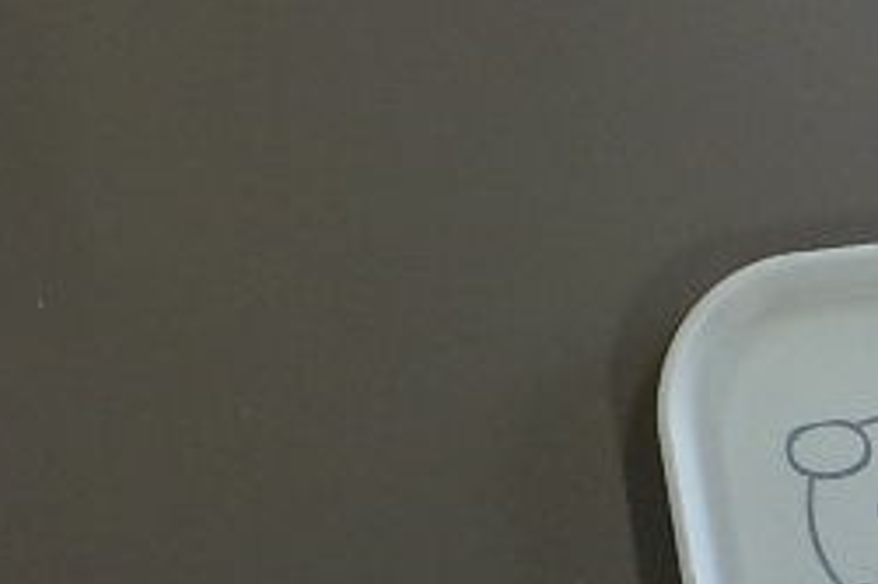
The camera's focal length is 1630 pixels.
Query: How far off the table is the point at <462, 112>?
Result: 0 millimetres
